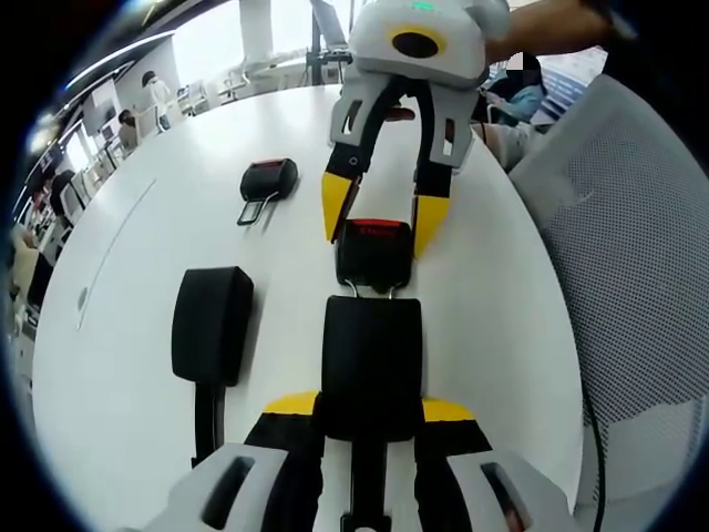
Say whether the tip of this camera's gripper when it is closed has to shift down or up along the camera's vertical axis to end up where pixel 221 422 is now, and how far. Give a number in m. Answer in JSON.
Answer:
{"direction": "down", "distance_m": 0.030}

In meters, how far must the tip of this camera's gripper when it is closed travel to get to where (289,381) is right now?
0.051

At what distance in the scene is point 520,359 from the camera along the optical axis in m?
0.135

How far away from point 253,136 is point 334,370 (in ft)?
1.222

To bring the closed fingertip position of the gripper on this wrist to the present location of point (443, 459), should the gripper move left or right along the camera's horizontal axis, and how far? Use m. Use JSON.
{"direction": "right", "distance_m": 0.022}

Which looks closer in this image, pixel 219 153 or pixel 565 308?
pixel 565 308

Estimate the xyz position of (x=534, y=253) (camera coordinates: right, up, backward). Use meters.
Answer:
(0.162, 0.029, -0.183)

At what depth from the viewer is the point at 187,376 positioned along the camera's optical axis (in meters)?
0.104

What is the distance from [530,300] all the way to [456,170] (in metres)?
0.119

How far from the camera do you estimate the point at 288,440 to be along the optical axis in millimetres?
66

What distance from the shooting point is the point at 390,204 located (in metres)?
0.203

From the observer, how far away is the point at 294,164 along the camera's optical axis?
0.207m

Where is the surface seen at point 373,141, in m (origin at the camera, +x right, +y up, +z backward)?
(0.005, 0.102, -0.147)

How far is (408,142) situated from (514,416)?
1.057 feet

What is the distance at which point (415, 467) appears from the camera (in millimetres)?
103

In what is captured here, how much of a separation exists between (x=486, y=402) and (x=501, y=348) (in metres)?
0.040

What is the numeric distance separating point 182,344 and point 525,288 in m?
0.254

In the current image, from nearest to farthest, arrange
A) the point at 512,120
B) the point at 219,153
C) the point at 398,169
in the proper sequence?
the point at 398,169
the point at 219,153
the point at 512,120

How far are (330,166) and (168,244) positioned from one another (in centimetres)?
19.3

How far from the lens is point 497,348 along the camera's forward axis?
140 mm

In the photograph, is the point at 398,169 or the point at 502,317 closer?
the point at 502,317

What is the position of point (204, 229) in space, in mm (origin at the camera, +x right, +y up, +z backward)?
(-161, 53, -188)

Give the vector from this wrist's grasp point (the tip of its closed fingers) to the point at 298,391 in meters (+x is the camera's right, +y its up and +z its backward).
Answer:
(-0.044, -0.006, -0.009)

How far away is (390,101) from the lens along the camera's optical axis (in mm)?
128

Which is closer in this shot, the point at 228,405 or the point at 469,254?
the point at 228,405

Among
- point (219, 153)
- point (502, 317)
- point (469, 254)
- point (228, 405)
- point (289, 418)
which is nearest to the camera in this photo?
point (289, 418)

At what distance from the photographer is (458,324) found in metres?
0.149
